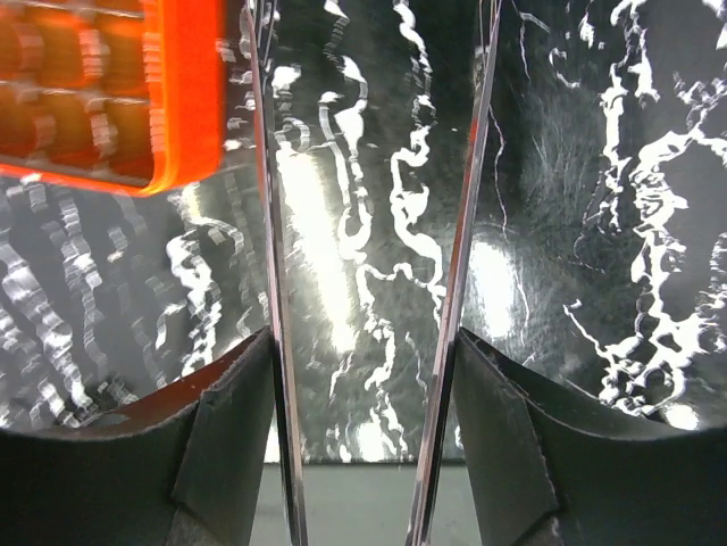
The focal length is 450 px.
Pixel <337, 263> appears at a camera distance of twelve inches.
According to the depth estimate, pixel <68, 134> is eleven inches from the camera.
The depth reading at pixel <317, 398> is fourteen inches.
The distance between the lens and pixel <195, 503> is three inches.
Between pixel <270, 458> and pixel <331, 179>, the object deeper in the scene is pixel <270, 458>.
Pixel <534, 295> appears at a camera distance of eleven inches.
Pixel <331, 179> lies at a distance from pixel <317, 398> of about seven inches.
